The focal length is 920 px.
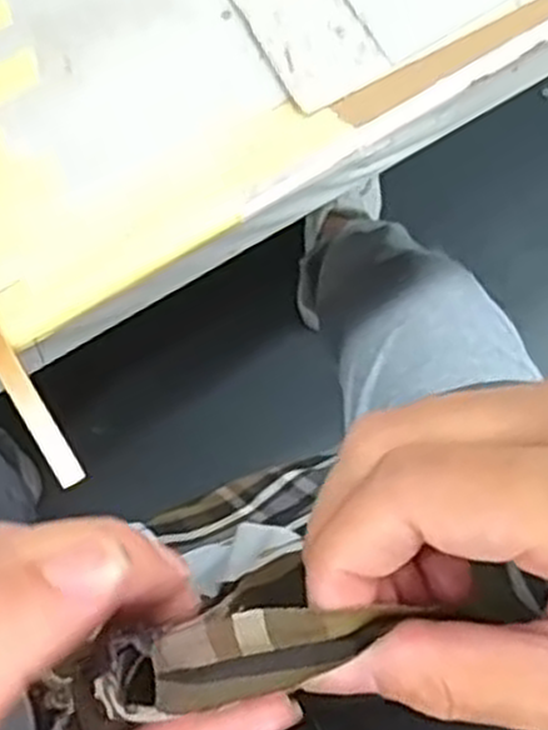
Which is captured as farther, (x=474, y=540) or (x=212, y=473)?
(x=212, y=473)

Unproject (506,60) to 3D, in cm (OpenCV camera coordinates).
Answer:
(9.6, -12.7, 38.9)

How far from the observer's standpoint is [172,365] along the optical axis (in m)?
1.085

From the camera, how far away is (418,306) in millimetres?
655

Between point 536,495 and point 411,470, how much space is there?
2.3 centimetres

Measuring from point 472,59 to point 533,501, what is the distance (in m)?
0.261

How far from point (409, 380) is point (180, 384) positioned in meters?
0.520

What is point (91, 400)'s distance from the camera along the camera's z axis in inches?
41.74

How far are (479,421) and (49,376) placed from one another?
90.3 cm

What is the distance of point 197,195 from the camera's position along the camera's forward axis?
0.372 meters

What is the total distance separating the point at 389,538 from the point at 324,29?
0.266 meters

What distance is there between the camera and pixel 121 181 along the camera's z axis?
368 mm

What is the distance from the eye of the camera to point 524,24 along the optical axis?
1.276 ft

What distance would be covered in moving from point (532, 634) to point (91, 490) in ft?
2.929

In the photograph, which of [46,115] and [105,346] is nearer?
[46,115]

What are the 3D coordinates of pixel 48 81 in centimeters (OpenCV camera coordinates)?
(-9.3, -11.6, 36.8)

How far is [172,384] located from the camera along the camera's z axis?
108.8cm

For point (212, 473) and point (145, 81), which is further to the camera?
point (212, 473)

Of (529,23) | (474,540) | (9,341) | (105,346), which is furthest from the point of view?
(105,346)

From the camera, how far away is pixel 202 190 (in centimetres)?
37.2

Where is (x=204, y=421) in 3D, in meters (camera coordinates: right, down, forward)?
(-0.083, 0.068, 1.097)

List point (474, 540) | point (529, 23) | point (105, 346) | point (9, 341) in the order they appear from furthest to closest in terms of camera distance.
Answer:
point (105, 346)
point (529, 23)
point (9, 341)
point (474, 540)

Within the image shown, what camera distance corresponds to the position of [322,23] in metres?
0.382
